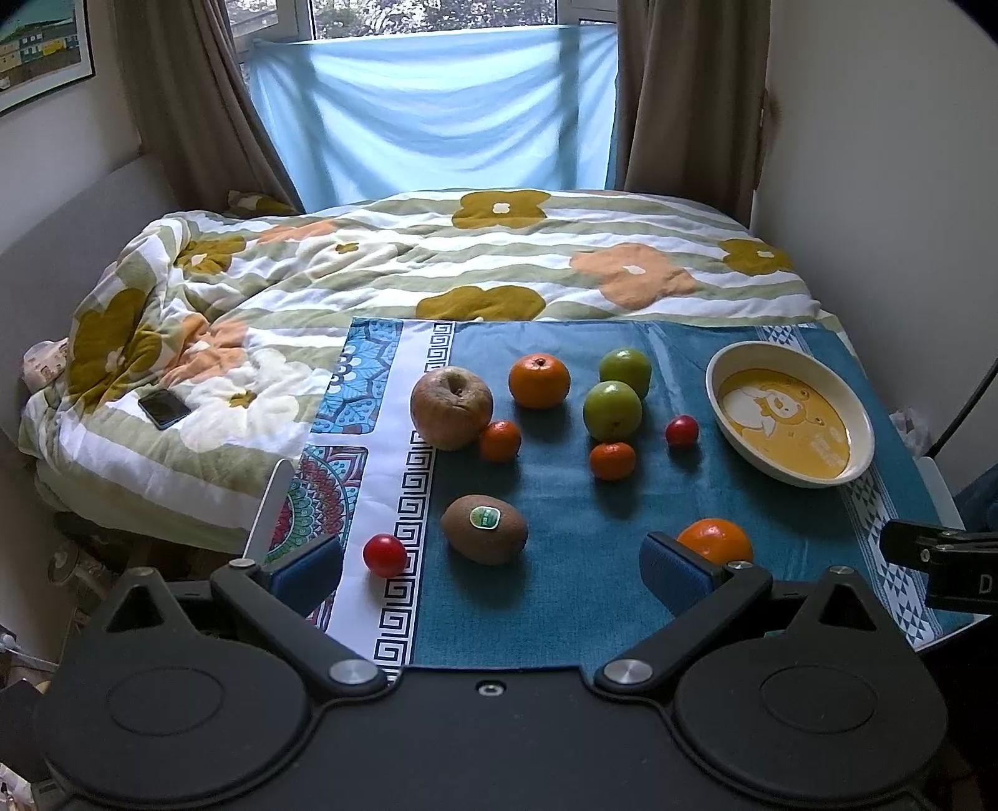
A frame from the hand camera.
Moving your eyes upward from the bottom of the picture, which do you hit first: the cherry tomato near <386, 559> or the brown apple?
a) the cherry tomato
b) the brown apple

a

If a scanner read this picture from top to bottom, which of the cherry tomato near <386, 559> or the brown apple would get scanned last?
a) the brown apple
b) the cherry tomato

b

